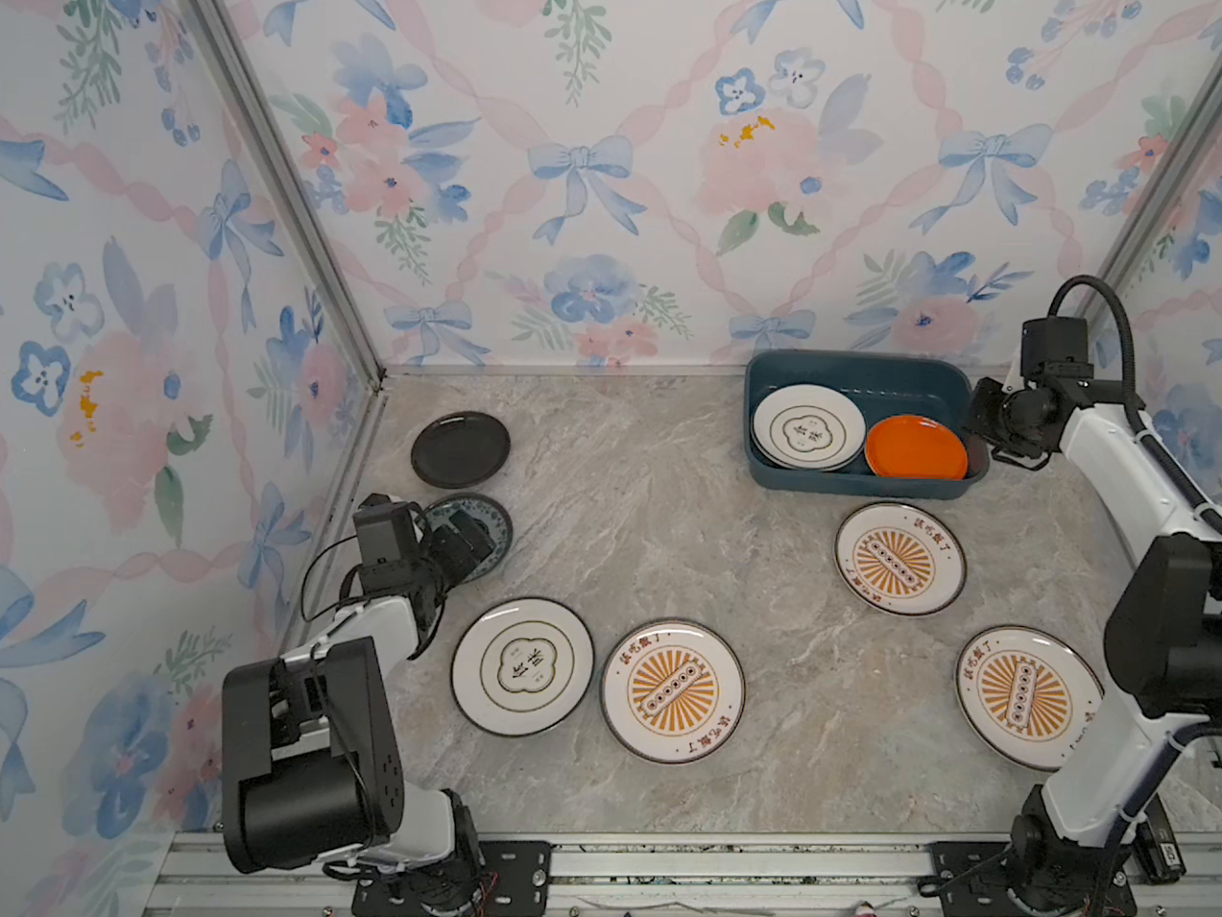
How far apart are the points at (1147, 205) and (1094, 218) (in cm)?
6.5
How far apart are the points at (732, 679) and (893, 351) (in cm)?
65.0
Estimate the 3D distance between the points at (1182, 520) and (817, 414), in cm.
64.8
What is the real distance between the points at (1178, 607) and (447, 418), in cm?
98.0
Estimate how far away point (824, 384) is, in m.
1.177
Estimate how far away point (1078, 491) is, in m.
1.083
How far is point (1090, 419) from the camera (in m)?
0.641
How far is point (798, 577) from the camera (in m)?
0.986
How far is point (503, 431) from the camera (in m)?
1.119
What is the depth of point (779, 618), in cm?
95.2
